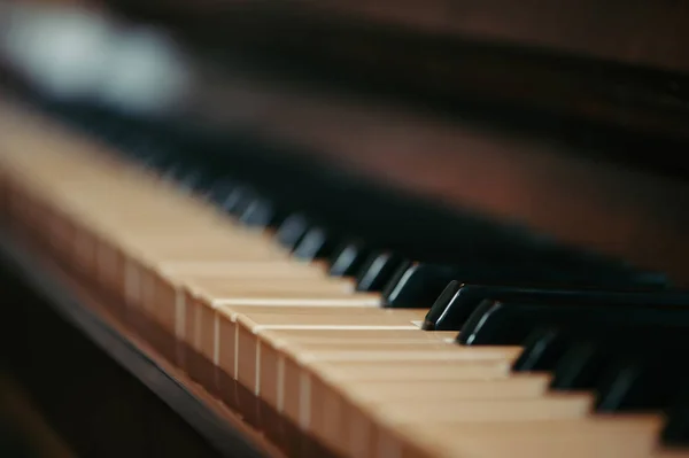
Prompt: Camera distance of the black key @ (496, 273) in centimetres? Leave out the unit.
Response: 53.9

